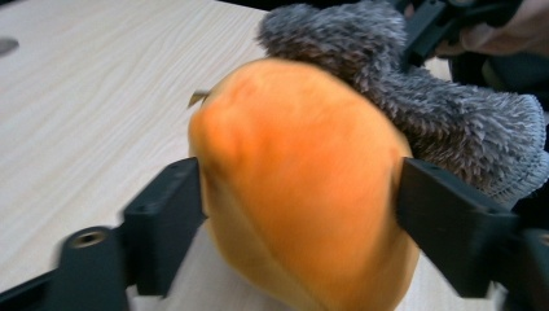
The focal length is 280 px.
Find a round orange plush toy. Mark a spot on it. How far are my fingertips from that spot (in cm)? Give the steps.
Where the fingertips would meet: at (298, 174), depth ≈ 11.4 cm
Round orange plush toy: at (298, 147), depth ≈ 9.6 cm
Ahead = object depth − fingertip depth = 9.6 − 11.4 = -1.8 cm
Right of the fingertips ≈ -0.1 cm
Down from the fingertips ≈ -1.0 cm
Total distance = √(ahead² + right² + down²) = √((-1.8)² + (-0.1)² + (-1.0)²) = 2.1 cm
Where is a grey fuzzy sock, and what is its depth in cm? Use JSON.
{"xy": [473, 127], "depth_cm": 10.4}
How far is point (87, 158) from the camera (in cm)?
22.5
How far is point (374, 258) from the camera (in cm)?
8.5
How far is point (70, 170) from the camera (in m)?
0.217
